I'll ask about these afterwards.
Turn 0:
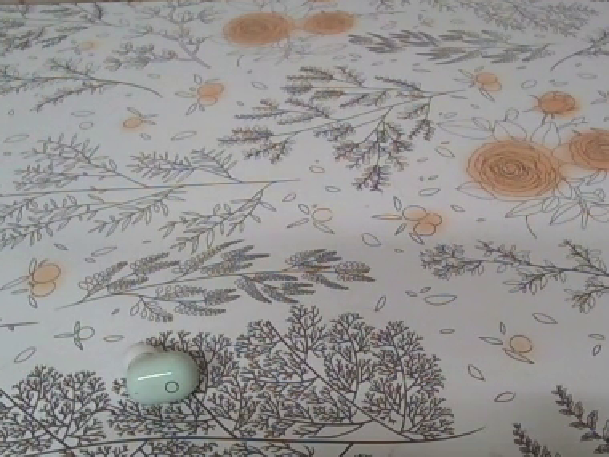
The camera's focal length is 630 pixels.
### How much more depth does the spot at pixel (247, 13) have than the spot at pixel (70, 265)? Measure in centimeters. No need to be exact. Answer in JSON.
{"estimate_cm": 14}

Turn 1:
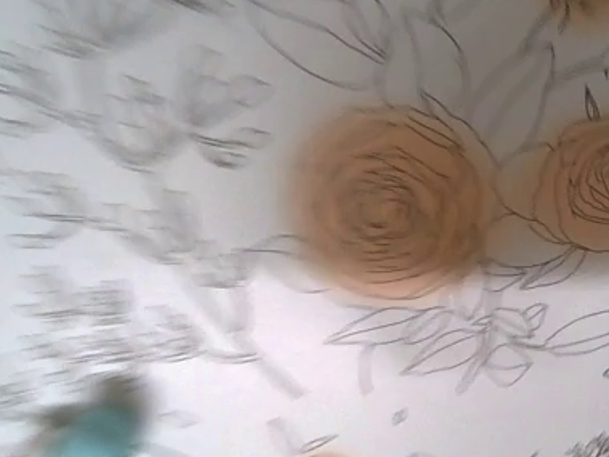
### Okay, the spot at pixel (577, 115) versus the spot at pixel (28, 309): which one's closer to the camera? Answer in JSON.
{"estimate": "spot at pixel (577, 115)"}

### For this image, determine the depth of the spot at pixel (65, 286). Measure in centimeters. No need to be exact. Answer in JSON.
{"estimate_cm": 14}

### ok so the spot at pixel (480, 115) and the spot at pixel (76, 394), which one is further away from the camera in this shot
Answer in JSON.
{"estimate": "spot at pixel (76, 394)"}

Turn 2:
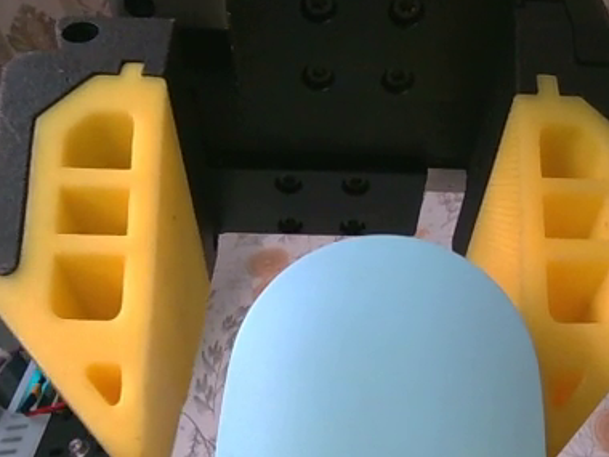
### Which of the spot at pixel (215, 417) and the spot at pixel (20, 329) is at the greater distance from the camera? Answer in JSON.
{"estimate": "spot at pixel (215, 417)"}

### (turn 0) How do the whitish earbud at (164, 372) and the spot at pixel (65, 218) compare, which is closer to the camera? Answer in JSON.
{"estimate": "whitish earbud at (164, 372)"}

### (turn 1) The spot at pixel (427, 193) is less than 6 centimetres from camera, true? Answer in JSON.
{"estimate": false}

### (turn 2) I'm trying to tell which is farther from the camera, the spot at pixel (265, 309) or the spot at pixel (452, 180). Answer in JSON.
{"estimate": "spot at pixel (452, 180)"}

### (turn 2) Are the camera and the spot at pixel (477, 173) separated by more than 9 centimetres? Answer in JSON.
{"estimate": true}

